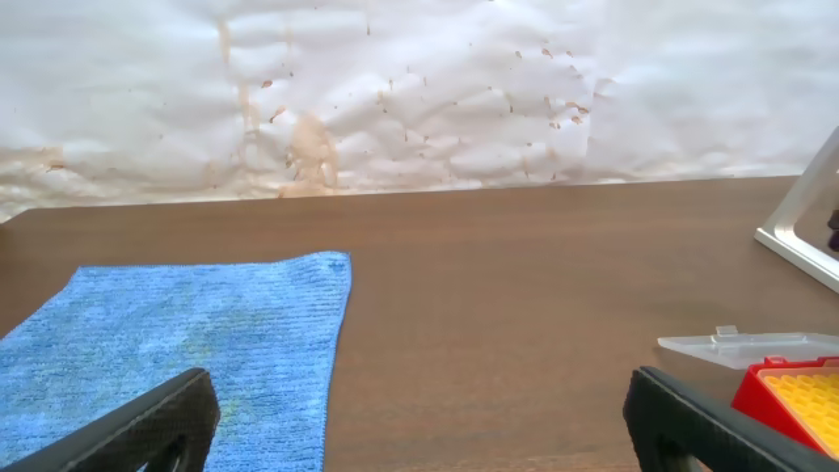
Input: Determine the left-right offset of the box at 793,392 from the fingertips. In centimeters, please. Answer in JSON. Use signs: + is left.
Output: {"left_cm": -21}
